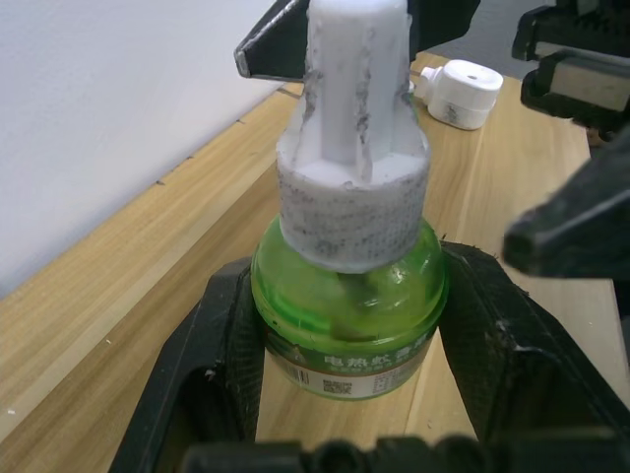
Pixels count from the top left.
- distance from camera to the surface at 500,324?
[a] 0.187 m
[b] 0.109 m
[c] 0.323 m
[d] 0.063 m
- d
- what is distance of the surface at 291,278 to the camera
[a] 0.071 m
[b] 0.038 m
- a
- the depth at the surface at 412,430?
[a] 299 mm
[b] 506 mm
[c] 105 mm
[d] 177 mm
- d
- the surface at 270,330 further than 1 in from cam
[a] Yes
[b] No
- a
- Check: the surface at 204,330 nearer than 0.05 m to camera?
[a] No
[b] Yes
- a
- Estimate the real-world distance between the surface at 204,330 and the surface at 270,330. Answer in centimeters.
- 1.4 cm.
